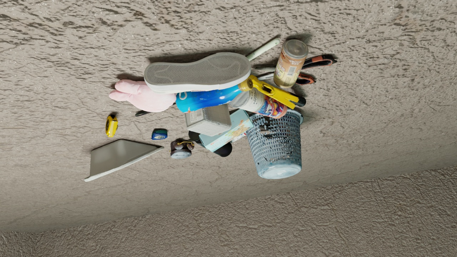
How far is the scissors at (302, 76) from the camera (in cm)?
86.6
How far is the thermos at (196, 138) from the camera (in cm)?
121.7
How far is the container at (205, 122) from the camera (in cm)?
95.6
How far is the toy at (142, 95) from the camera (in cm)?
83.3
